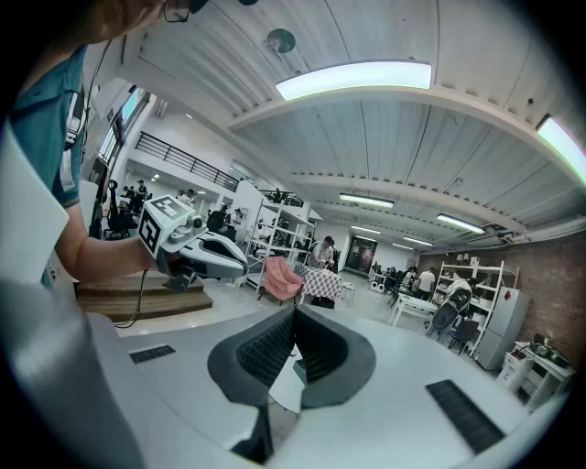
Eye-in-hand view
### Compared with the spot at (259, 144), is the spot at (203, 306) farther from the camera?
no

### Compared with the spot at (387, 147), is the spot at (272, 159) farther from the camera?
yes

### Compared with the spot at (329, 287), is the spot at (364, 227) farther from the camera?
yes

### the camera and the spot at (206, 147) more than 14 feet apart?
yes

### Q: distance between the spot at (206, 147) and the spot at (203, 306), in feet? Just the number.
39.1

